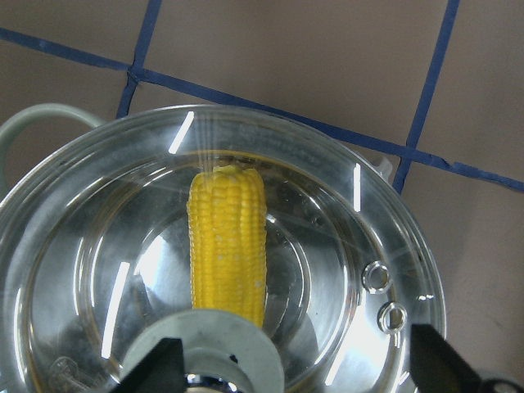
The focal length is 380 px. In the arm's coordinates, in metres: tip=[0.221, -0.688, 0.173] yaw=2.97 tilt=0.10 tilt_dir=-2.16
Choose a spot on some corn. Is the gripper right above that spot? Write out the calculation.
Corn: pixel (226, 204)
Going straight down, the gripper lands at: (272, 269)
Gap right in the picture ≈ -0.030 m
Gap up in the picture ≈ 0.053 m
Picture right, in the arm's axes = (cos(yaw), sin(yaw)) = (cos(2.97), sin(2.97)) = (-0.985, 0.171)
Picture up, in the arm's axes = (-sin(yaw), cos(yaw)) = (-0.171, -0.985)
Move = gap right × picture right + gap up × picture up = -0.030 × (-0.985, 0.171) + 0.053 × (-0.171, -0.985) = (0.020, -0.057) m
Target = tip + move = (0.221, -0.688) + (0.020, -0.057) = (0.241, -0.745) m
Distance to move = √(0.020² + (-0.057)²) = 0.060 m
Lined up (within 0.02 m)? 0.060 ≥ 0.02, so no
